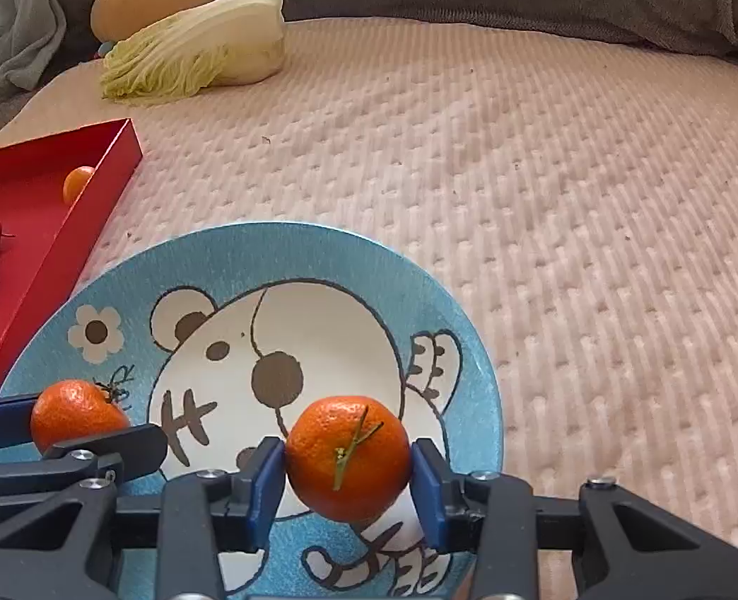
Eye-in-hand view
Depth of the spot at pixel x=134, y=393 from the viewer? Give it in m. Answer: 0.215m, roughly.
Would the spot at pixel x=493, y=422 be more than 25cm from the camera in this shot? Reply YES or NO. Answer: NO
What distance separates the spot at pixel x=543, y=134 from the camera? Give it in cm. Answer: Depth: 32.7cm.
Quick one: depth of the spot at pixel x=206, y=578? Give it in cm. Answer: About 6.1cm from the camera.
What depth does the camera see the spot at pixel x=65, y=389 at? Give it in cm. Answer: Depth: 16.7cm.
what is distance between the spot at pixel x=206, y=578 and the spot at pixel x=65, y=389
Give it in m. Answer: approx 0.138m
